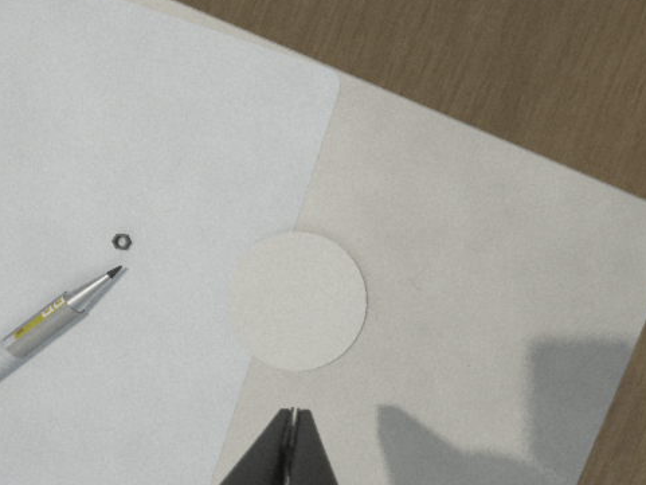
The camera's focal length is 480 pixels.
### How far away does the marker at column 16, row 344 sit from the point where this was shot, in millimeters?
Estimated at 285mm.

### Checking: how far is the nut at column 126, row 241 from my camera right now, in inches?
Around 11.7in.

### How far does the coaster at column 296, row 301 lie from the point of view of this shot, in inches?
Its depth is about 11.8in.

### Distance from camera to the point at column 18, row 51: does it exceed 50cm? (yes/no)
No.

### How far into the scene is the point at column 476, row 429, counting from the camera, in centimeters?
30.8cm or so.

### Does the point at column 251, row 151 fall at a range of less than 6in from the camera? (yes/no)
No.

